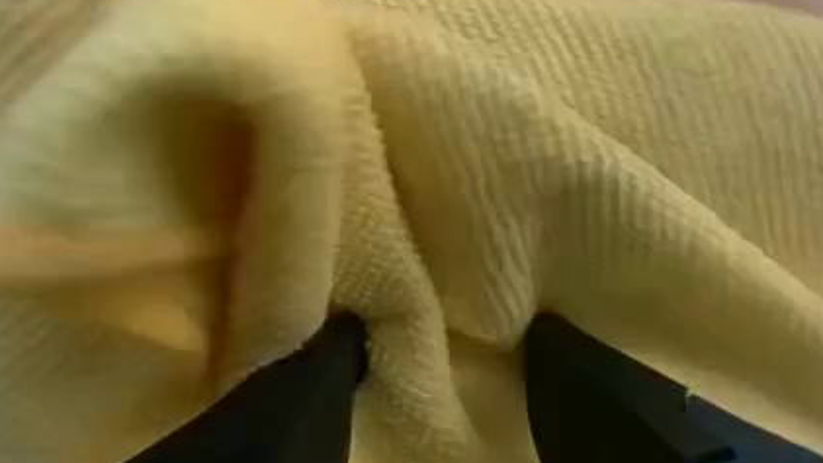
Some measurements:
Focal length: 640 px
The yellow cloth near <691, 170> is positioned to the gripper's right.
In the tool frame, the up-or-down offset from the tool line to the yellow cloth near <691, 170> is 0.030 metres up.
